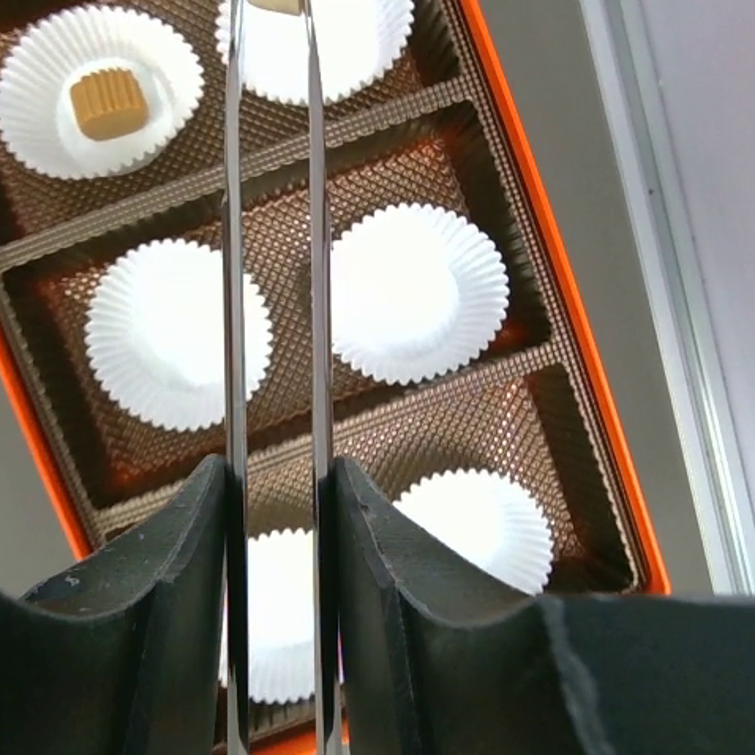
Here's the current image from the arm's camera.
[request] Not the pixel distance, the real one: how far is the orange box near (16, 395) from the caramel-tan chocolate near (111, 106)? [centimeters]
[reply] 11.9
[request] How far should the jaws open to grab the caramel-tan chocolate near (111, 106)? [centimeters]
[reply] 2.7
